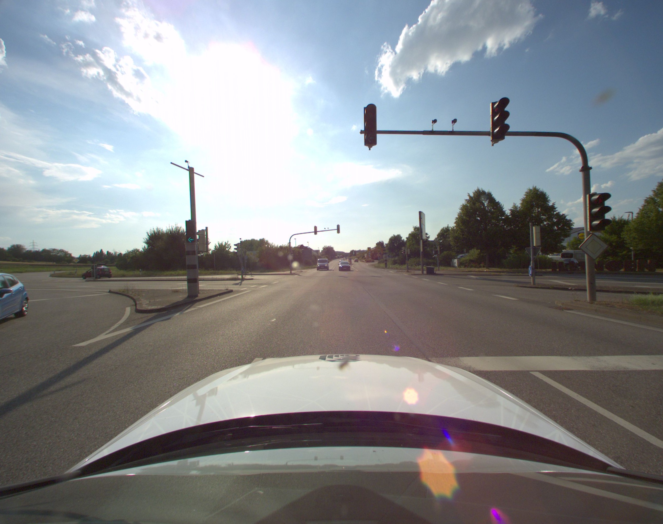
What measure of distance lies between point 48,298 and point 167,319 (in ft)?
37.5

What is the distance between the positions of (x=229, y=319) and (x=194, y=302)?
4.13m

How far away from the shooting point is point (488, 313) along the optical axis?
22.9 feet

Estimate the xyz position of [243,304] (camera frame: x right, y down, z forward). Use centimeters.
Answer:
(-349, 164, 933)

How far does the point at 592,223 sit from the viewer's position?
293 inches

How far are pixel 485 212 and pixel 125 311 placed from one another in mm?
32268

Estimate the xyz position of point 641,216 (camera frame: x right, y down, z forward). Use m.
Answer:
(28.37, -4.00, 23.01)

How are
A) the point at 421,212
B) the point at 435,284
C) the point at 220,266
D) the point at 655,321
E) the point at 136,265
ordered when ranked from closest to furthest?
the point at 655,321 → the point at 435,284 → the point at 421,212 → the point at 220,266 → the point at 136,265

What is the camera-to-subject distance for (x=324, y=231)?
33770 millimetres

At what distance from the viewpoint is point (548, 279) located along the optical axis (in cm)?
1829

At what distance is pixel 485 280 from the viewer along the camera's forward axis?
18.3 m

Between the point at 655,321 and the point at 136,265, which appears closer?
the point at 655,321

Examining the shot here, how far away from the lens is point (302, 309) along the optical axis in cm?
803

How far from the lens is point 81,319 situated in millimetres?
7353

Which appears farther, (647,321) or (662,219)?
(662,219)

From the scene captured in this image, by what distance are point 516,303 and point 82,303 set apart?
17.2 m

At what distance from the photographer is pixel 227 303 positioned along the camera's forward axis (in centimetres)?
984

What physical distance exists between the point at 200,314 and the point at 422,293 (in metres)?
8.99

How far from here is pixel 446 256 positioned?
1655 inches

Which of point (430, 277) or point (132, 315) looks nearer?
point (132, 315)

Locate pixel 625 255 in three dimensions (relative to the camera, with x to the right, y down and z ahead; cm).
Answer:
(3305, -56, 2836)

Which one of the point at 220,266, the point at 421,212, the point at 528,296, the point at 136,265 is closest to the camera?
the point at 528,296

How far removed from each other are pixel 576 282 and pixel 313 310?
19022mm
